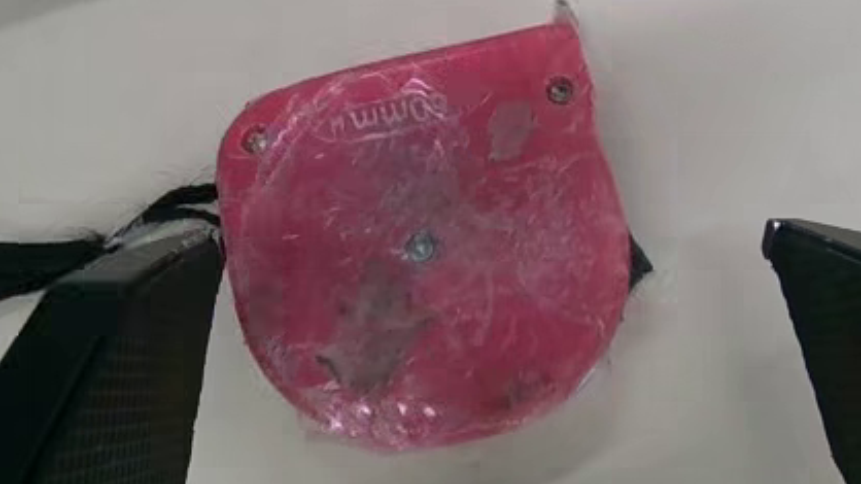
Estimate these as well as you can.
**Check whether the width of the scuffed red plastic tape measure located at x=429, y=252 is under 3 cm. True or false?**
false

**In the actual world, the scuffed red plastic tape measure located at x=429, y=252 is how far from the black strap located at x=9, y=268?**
approx. 6.8 cm

